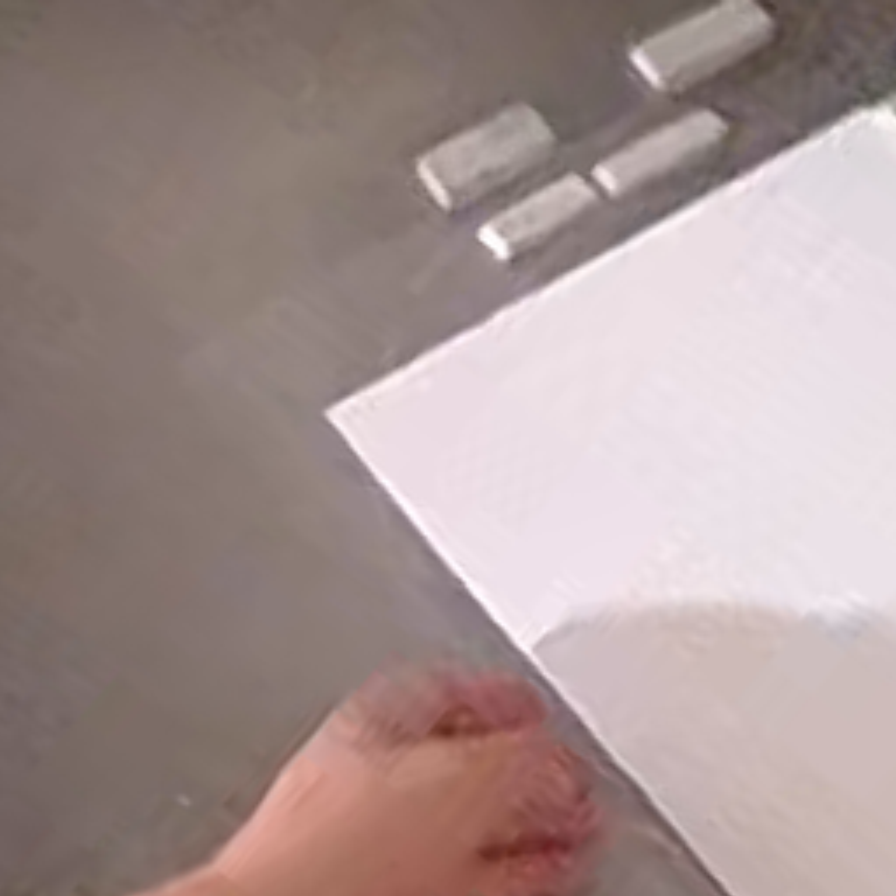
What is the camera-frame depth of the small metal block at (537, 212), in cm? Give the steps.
Edges: (486, 248), (590, 184)
Physical size across the view ≈ 4.5 cm
Apparent size = √((590 - 486)² + (248 - 184)²) = 122 px
Focal length ≈ 2120 px
Depth = focal length × physical size / apparent size = 2120 × 4.5 / 122 = 78.2 cm
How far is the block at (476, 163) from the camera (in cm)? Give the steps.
Edges: (424, 189), (547, 122)
Physical size across the view ≈ 5.1 cm
Apparent size = √((547 - 424)² + (189 - 122)²) = 140 px
Depth = focal length × physical size / apparent size = 2120 × 5.1 / 140 = 77.2 cm
